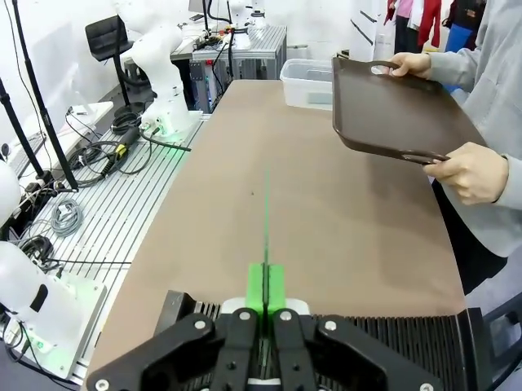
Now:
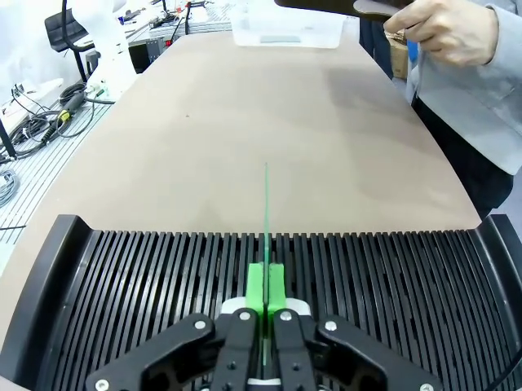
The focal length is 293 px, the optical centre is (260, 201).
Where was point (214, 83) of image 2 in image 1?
[271, 155]
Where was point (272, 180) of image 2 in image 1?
[321, 267]
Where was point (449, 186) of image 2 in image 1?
[447, 274]
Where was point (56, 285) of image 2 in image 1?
hidden
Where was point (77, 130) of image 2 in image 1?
[136, 168]
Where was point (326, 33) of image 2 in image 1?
hidden
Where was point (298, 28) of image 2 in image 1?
hidden
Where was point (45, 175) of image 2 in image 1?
[109, 211]
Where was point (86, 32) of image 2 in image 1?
[128, 43]
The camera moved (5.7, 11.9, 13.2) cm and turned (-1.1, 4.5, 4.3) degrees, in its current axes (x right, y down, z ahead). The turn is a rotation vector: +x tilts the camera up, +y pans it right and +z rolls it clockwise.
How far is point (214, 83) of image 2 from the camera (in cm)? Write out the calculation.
Same point in image 1: (271, 155)
Lens distortion: too large to triangulate
Depth by eye ≈ 56.2 cm
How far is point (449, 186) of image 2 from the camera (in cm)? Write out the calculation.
Same point in image 1: (447, 274)
Lens distortion: too large to triangulate
Depth by eye ≈ 33.2 cm
